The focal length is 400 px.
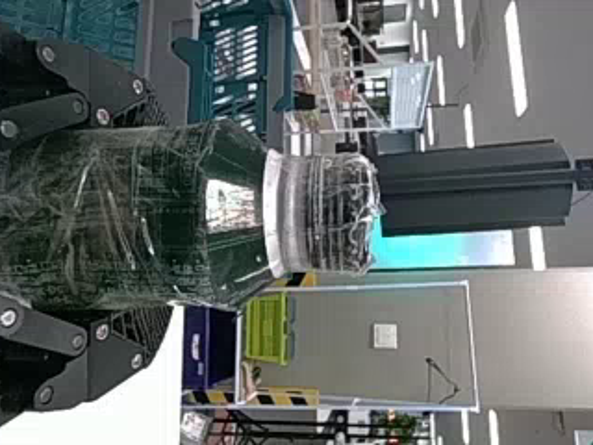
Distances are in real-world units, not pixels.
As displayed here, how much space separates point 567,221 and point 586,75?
111.2cm

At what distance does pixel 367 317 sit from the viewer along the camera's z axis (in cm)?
216.6

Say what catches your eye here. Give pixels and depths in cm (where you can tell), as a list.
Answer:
- crate (239, 63): 65.3 cm
- dark green bottle (134, 217)

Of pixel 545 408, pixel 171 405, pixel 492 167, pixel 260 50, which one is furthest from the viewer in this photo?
pixel 545 408

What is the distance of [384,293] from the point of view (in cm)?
217.1

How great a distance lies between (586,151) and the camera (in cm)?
281.8

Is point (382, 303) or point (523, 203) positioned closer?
point (523, 203)

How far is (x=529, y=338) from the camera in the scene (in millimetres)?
1960

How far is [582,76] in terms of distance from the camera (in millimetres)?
2837

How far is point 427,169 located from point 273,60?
1015 mm

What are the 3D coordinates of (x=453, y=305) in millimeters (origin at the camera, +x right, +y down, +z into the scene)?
(829, 437, 2082)

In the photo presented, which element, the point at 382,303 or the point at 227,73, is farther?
the point at 382,303

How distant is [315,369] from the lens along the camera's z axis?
2172 millimetres

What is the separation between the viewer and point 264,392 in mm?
2129

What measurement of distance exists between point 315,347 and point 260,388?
371mm

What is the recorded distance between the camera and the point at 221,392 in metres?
2.163

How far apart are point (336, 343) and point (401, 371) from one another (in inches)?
14.42

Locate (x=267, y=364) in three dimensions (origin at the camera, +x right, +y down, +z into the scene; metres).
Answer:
(-0.156, 0.786, 2.242)
